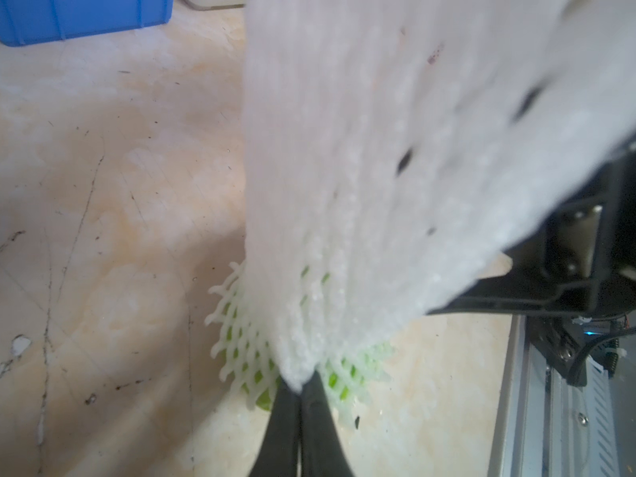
Quick one: depth of the point at [270, 430]? Answer in a sentence.
=> Measured from the camera, the point at [270, 430] is 0.068 metres away.
For the point at [363, 419] and the point at [606, 420], whose distance to the camera is larger? Answer in a sentence.
=> Ranking the point at [363, 419] and the point at [606, 420] by depth, the farther comes out as the point at [606, 420].
Need depth of the point at [385, 390] from the camera. Answer in a sentence.
=> In camera coordinates, the point at [385, 390] has a depth of 0.181 metres.
